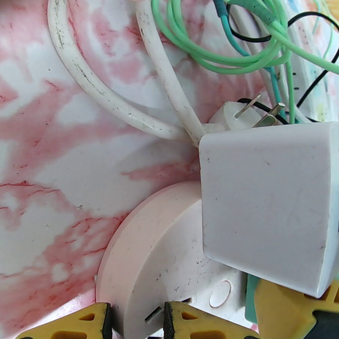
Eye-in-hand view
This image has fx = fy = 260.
Question: Does the extended centerline of the gripper come within 0.04 m of the round pink socket at (157, 234)? Answer yes or no.
Answer: yes

Question: How much does the wrist need to advance for the fingertips to be even with the round pink socket at (157, 234)?
Answer: roughly 0.011 m

